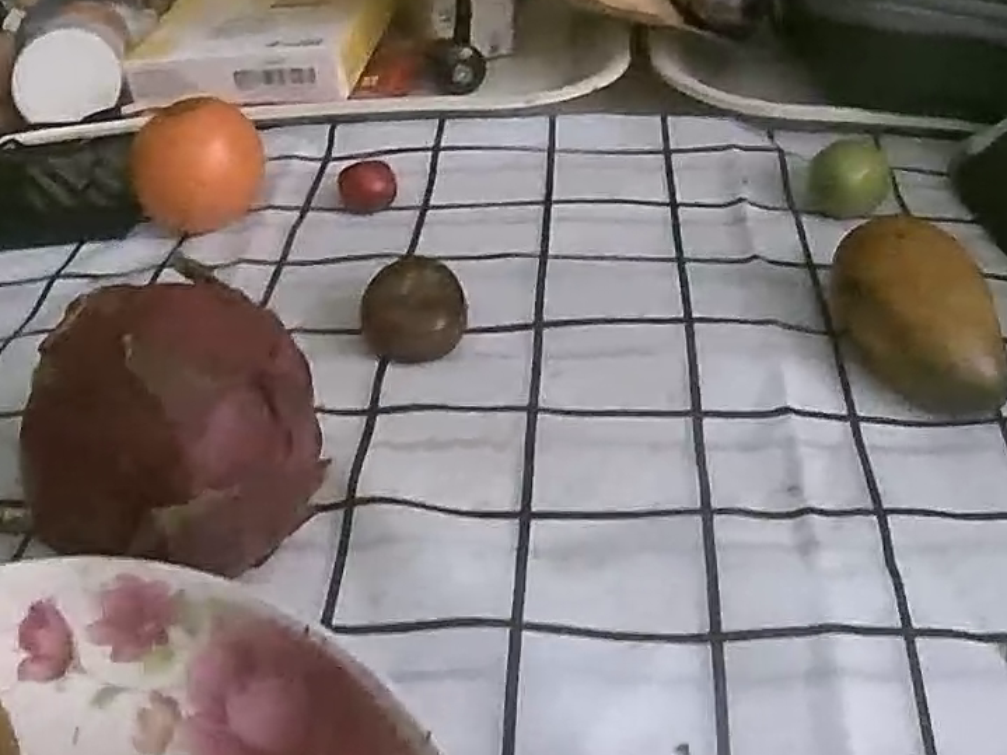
Q1. What's bigger in reality, the dark passion fruit at (412, 306) or the dark red dragon fruit at (170, 423)?
A1. The dark red dragon fruit

Q2. If the robot picked up the dark passion fruit at (412, 306) and set it down at the dark red dragon fruit at (170, 423), would the object move farther from the camera or closer to the camera?
A2. Closer

Q3. The mango stays put; if you carried the dark red dragon fruit at (170, 423) there, would you move it right or left across the image?
A3. Right

Q4. hey, quick one: if someone slid the dark red dragon fruit at (170, 423) over to the small red fruit at (367, 185), would it be getting closer to the camera or farther from it?
A4. Farther

